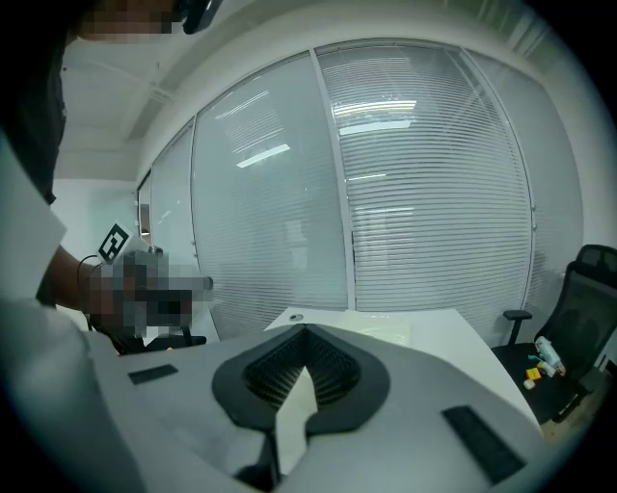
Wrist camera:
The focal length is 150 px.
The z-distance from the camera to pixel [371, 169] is 53.8 centimeters.
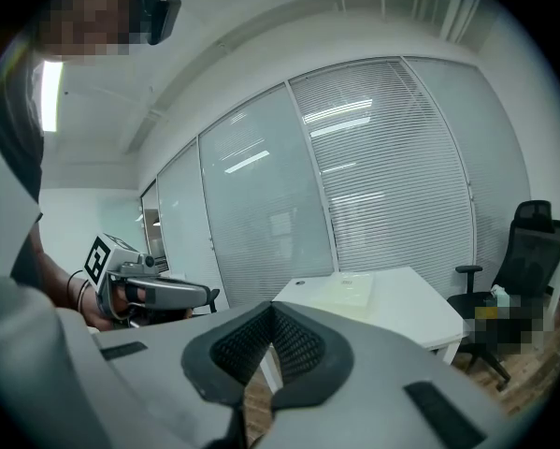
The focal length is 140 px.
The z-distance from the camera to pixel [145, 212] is 194.3 centimeters.
